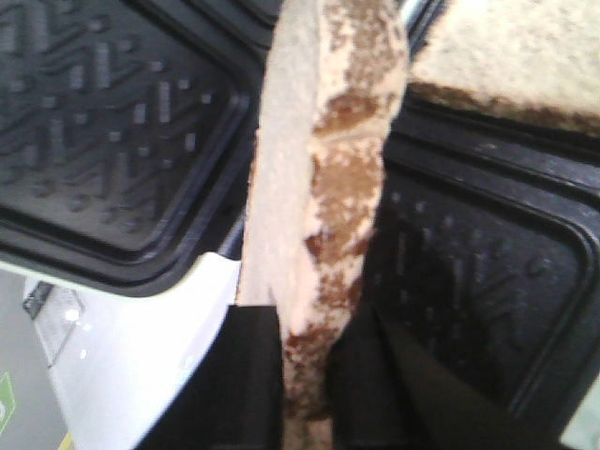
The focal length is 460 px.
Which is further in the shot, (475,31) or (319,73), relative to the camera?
(475,31)

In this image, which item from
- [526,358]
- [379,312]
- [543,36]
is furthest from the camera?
[543,36]

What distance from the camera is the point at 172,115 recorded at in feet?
0.675

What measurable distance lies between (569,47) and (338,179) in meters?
0.138

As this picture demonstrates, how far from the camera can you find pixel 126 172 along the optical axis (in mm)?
203

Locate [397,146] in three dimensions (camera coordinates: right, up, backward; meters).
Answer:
(0.044, 0.030, -0.205)

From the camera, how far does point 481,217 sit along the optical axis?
0.170 meters

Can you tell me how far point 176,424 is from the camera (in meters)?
0.072

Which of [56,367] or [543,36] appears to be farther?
[56,367]

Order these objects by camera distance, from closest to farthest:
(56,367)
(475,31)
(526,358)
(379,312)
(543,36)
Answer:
(379,312), (526,358), (543,36), (475,31), (56,367)

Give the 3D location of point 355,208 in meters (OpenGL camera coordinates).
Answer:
(0.011, 0.001, -0.083)

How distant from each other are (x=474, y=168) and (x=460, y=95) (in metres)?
0.035

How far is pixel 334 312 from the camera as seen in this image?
0.292 ft

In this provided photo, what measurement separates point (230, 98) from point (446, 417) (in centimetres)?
17.5

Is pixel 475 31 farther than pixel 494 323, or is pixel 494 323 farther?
pixel 475 31

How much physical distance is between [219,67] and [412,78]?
87 millimetres

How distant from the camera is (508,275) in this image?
0.157m

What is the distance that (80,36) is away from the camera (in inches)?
7.13

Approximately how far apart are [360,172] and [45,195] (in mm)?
158

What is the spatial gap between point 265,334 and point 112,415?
327 millimetres

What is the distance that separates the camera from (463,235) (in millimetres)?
173

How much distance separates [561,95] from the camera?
0.165 m

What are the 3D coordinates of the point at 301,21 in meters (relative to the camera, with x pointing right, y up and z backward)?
(0.001, 0.038, -0.092)
